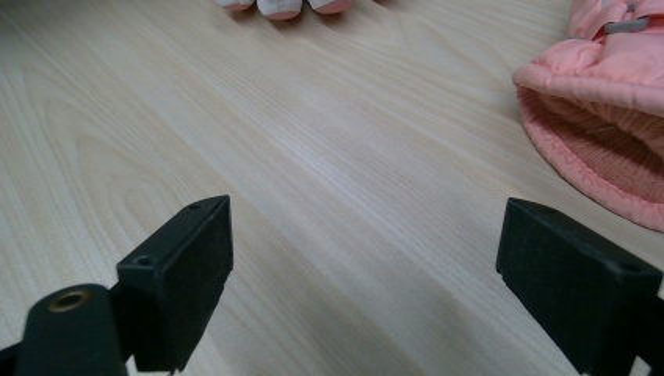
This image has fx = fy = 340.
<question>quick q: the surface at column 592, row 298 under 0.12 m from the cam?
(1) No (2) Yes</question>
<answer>2</answer>
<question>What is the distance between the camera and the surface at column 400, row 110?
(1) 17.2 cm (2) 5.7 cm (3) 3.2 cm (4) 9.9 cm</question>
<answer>1</answer>
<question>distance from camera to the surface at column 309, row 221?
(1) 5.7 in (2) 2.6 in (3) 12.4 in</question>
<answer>1</answer>
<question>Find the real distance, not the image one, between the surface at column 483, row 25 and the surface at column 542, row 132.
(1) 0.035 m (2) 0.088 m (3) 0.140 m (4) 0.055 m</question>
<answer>2</answer>
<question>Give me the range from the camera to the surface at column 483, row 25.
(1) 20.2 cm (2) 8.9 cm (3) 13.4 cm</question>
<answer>1</answer>
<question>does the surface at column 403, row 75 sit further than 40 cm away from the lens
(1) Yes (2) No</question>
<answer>2</answer>
